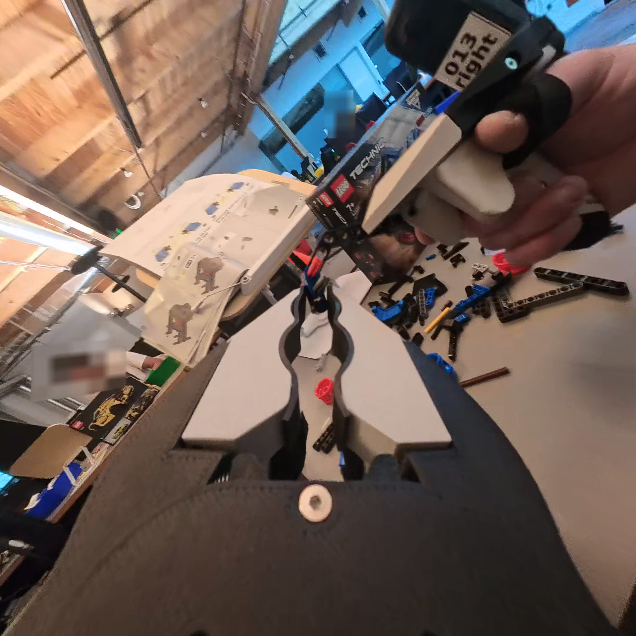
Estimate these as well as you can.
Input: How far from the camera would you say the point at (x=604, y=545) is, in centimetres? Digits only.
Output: 13.4
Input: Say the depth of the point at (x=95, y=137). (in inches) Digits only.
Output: 161.7
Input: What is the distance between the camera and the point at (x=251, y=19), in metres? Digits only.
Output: 4.649
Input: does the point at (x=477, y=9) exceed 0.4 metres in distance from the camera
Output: No
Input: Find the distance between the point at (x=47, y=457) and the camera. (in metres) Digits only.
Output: 1.521
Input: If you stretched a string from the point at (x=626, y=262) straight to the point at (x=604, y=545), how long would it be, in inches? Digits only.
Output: 8.2
